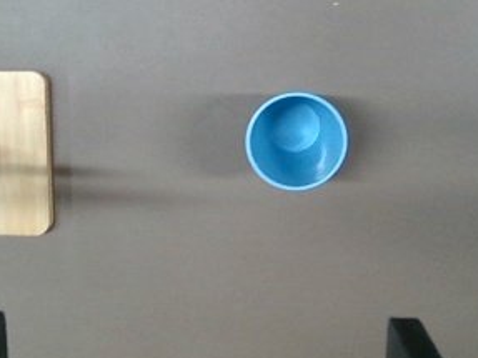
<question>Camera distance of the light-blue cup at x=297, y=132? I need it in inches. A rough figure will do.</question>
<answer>24</answer>
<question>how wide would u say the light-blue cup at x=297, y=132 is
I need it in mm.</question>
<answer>89</answer>
